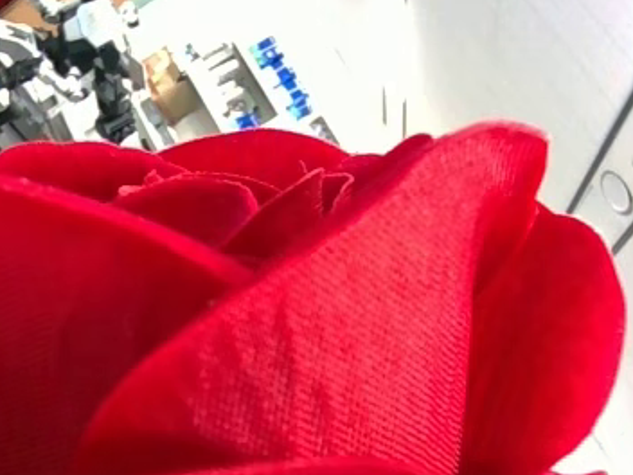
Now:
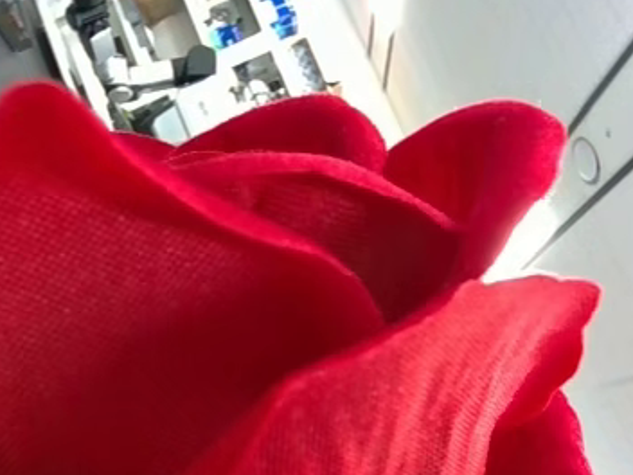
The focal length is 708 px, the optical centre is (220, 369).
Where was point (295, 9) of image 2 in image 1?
[308, 91]
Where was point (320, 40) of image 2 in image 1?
[335, 115]
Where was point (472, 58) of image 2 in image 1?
[486, 111]
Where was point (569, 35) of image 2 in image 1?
[578, 76]
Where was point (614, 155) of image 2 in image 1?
out of view
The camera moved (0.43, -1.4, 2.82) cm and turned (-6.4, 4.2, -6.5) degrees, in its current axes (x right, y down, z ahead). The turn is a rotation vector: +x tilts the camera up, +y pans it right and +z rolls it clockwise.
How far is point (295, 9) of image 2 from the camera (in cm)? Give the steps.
Match in image 1: (308, 91)
Lens distortion: small
Corrected for the turn = (308, 91) rotated by (6.4, -4.2, 6.5) degrees = (296, 8)
Parallax in x = 296 - 295 = 1 px, too small to triangulate
Depth ≈ 582.2 cm
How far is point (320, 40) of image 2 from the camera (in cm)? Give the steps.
Match in image 1: (335, 115)
Lens distortion: small
Corrected for the turn = (335, 115) rotated by (6.4, -4.2, 6.5) degrees = (320, 38)
Parallax in y = 38 - 40 = -2 px, too small to triangulate
Depth ≈ 576.0 cm
